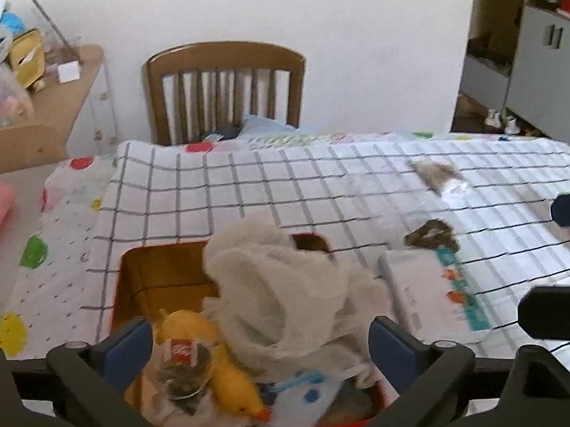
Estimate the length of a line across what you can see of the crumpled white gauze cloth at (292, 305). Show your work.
Physical span ~ 10.7 cm
Edges: (257, 380), (320, 250)
Apparent span = sqrt((320 - 257)**2 + (380 - 250)**2) = 144 px
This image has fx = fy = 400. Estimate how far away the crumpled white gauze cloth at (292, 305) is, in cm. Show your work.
Distance from the camera = focal length * physical span / apparent span = 400 * 10.7 / 144 = 29.7 cm
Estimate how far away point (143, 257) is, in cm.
33.9
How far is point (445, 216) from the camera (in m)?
0.475
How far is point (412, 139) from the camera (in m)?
0.637
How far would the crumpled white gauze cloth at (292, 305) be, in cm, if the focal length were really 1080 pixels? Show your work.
Distance from the camera = focal length * physical span / apparent span = 1080 * 10.7 / 144 = 80.2 cm
